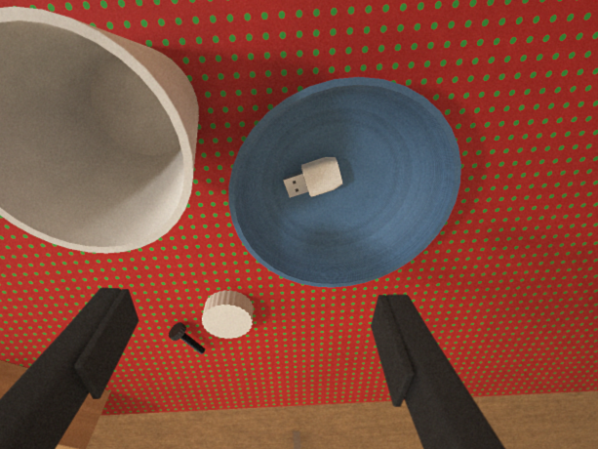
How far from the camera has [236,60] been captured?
15.8 cm

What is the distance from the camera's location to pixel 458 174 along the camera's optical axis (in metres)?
0.166

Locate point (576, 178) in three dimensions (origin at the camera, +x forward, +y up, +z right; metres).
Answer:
(0.209, 0.028, 0.170)

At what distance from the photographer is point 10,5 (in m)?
0.138

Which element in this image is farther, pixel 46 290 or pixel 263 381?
pixel 263 381

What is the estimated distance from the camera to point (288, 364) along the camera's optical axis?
291 millimetres

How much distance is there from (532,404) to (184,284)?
7.984ft

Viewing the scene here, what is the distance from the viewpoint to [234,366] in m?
0.288

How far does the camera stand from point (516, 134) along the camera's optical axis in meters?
0.191

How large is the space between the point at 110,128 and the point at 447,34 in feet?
0.578

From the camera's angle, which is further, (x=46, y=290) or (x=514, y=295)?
(x=514, y=295)

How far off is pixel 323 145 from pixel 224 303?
5.13 inches

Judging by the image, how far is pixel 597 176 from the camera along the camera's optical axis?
210 mm

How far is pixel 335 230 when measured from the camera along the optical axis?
0.688ft

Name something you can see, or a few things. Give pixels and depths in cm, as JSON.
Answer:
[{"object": "cap", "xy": [227, 314], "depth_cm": 23.0}, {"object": "plug", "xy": [314, 178], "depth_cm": 17.9}, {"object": "bowl", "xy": [376, 193], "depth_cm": 19.9}, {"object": "cup", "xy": [65, 127], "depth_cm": 14.2}, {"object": "bolt", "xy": [179, 333], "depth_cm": 24.2}]

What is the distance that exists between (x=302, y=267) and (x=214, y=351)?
137 mm

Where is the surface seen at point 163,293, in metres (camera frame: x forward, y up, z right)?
(0.234, -0.053, -0.104)
